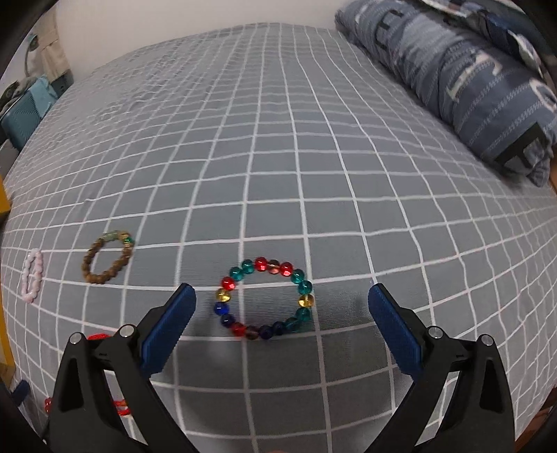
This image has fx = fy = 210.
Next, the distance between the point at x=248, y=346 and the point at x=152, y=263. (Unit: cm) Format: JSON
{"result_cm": 9.9}

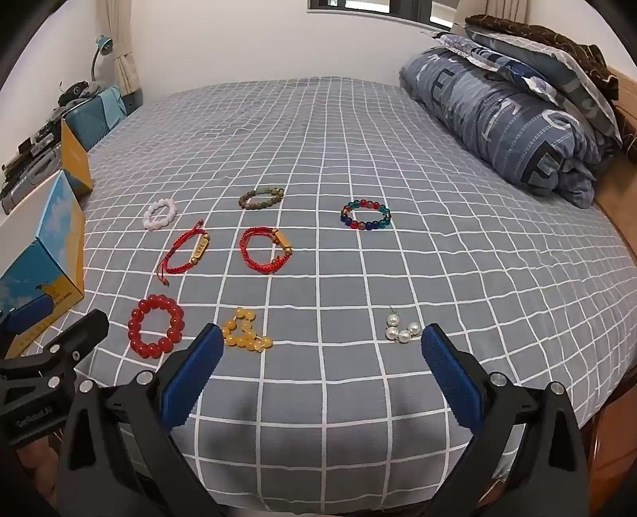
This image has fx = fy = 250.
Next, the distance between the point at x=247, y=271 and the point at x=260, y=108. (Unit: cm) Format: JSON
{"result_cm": 76.1}

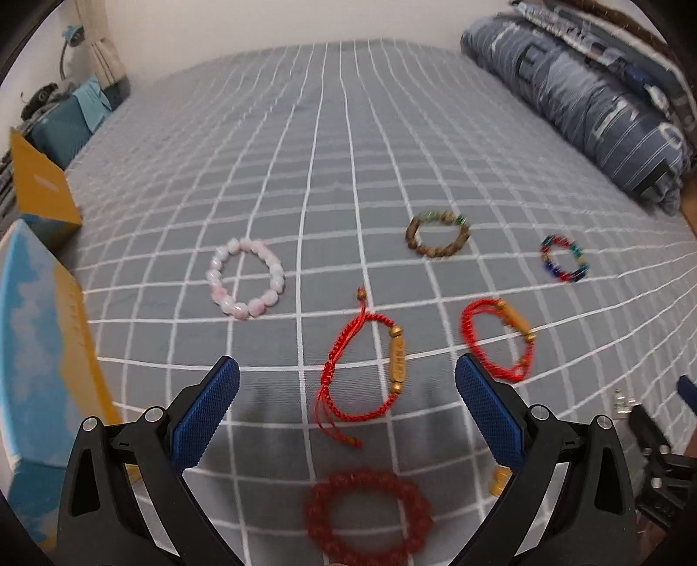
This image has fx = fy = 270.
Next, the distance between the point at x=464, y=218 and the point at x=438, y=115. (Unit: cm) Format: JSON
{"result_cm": 32.7}

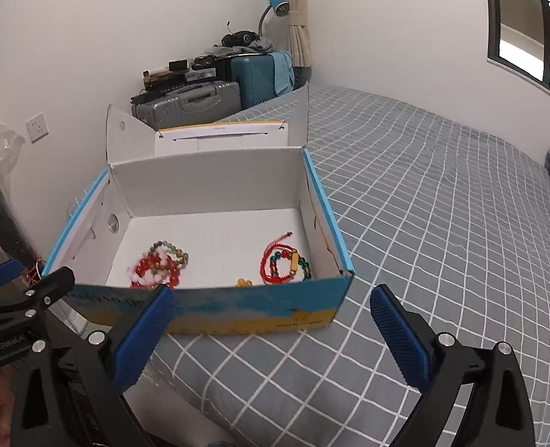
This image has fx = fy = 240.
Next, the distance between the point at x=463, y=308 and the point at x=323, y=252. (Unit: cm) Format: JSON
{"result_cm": 23.9}

